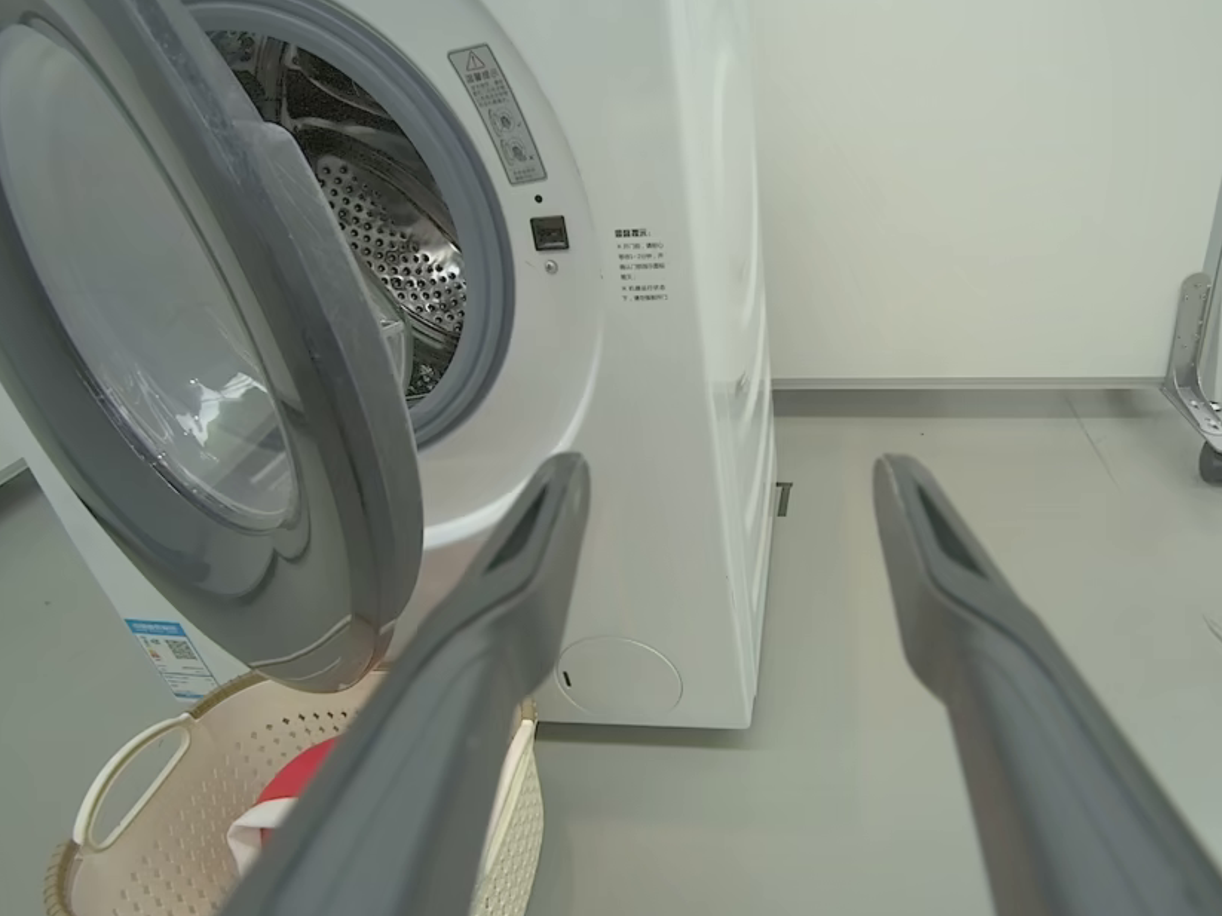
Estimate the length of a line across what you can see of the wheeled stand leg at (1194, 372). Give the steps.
Physical size ≈ 24.1 cm
Edges: (1179, 300), (1219, 482)
Size in pixels = √((1219 - 1179)² + (482 - 300)²) = 186 px
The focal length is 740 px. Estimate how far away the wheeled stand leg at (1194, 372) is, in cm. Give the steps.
Depth = focal length × physical size / size in pixels = 740 × 24.1 / 186 = 95.9 cm
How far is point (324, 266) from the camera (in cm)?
25.0
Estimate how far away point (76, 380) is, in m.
0.519
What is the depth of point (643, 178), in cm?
40.1
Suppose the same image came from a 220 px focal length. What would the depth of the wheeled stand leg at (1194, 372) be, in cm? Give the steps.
Depth = focal length × physical size / size in pixels = 220 × 24.1 / 186 = 28.5 cm
